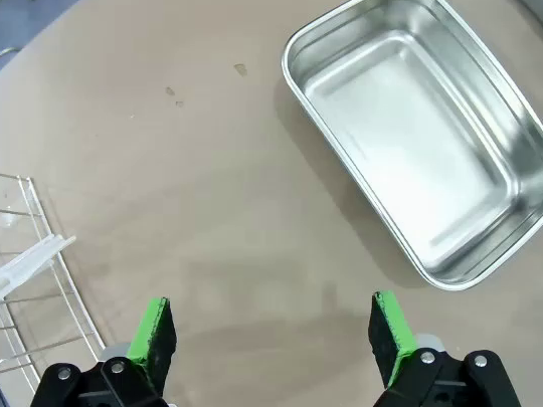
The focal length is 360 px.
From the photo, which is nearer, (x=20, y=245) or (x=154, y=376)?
(x=154, y=376)

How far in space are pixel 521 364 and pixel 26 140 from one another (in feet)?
1.553

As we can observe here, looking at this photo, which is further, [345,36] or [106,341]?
[106,341]

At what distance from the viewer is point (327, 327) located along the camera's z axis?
0.240 meters

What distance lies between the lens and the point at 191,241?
0.258 meters

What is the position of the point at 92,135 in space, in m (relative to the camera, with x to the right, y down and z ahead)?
(-0.151, -0.058, 0.278)

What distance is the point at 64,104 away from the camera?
28.6 cm

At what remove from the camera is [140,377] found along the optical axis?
0.285ft

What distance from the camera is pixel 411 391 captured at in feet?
0.261

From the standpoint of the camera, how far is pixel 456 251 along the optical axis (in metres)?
0.233

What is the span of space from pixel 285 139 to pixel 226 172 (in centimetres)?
4.8

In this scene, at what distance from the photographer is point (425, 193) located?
0.242 meters

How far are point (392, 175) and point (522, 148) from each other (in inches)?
3.88

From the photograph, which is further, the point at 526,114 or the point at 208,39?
the point at 208,39

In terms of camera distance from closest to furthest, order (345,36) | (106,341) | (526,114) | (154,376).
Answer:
(154,376) → (526,114) → (345,36) → (106,341)

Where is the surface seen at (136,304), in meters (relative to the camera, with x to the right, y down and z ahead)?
(-0.103, 0.078, 0.258)

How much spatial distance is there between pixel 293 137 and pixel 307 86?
0.040 m

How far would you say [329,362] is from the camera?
237mm

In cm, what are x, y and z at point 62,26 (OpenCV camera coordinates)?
(-21.2, -18.1, 29.8)

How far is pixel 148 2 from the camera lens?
11.27 inches

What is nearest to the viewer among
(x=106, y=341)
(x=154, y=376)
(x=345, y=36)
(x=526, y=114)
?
(x=154, y=376)

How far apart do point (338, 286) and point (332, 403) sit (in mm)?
88

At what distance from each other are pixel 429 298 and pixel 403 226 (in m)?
0.055
